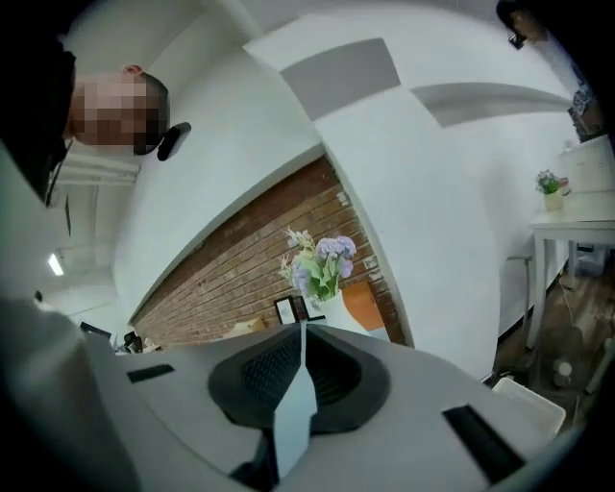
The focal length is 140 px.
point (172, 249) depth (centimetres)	83.8
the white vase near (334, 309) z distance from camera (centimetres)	28.2
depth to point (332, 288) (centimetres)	27.0
